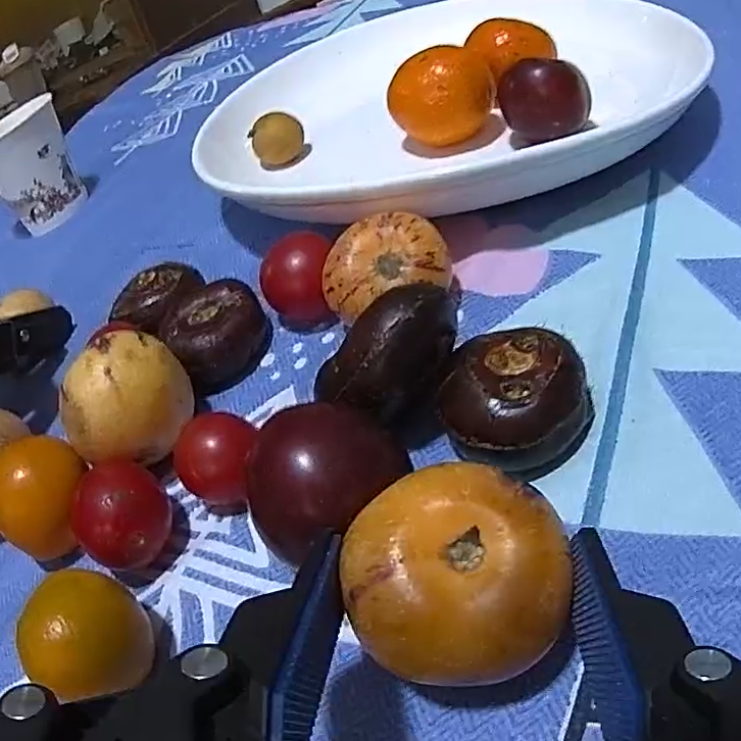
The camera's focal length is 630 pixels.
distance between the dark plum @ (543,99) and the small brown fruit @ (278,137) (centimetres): 13.1
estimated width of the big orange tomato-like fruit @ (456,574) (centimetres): 4.1
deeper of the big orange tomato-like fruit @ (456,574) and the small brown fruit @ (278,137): small brown fruit
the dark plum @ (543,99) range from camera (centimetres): 22.5
